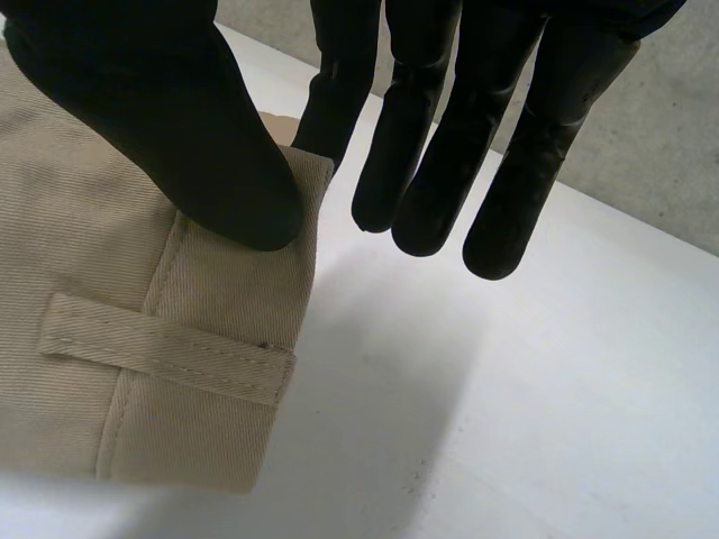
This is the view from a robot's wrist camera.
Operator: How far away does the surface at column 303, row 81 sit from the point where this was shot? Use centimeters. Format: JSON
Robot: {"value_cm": 62.2}
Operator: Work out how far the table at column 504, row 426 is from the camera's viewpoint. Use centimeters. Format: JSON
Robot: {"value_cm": 19.4}
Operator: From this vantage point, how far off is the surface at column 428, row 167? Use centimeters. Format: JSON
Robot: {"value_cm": 12.2}
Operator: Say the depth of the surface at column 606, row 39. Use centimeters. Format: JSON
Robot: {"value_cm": 9.0}
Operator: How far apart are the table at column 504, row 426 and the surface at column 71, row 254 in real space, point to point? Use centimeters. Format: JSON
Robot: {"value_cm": 17.7}
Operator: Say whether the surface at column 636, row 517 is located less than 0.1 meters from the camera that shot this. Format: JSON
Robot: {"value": false}
